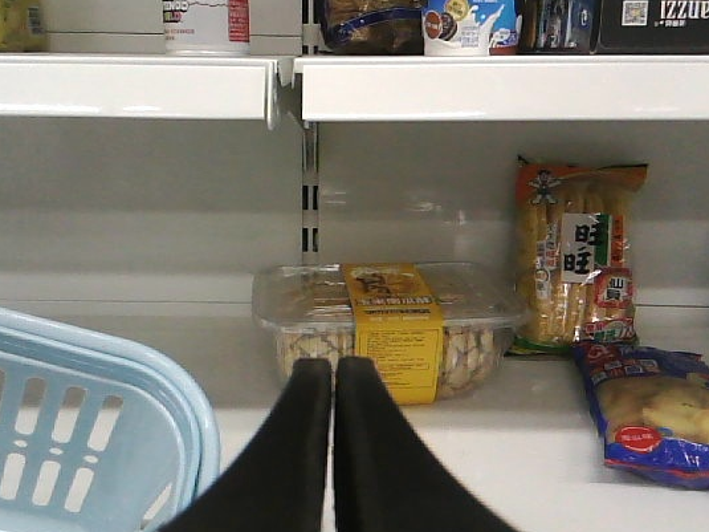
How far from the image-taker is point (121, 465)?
1.012ft

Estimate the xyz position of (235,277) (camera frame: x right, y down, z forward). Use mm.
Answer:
(-136, 14, 745)

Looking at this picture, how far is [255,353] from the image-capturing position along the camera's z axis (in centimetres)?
67.2

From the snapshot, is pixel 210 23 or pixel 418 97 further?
pixel 210 23

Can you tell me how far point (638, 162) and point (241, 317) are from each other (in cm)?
46.5

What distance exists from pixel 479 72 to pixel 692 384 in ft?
1.175

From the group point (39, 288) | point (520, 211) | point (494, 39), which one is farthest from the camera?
point (39, 288)

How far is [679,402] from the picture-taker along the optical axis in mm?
516

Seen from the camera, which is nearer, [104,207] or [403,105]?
[403,105]

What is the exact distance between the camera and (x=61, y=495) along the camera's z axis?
324mm

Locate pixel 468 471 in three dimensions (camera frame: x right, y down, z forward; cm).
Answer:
(8.4, 15.2, 49.5)

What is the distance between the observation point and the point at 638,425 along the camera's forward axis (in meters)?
0.492

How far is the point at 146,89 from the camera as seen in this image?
0.345 meters

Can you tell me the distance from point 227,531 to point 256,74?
310mm

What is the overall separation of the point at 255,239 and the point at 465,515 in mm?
672

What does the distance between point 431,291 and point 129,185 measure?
355 mm

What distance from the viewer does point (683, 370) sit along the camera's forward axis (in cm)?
56.5

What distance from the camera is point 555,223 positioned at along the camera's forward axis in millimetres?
664

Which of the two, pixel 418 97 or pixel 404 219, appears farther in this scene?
pixel 404 219

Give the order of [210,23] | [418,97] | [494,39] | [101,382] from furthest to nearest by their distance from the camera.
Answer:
[494,39], [210,23], [418,97], [101,382]

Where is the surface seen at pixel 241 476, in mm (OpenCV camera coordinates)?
(-13, 25, 79)

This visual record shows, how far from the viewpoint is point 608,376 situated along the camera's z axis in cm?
57.4

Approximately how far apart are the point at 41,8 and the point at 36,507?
1.640 feet
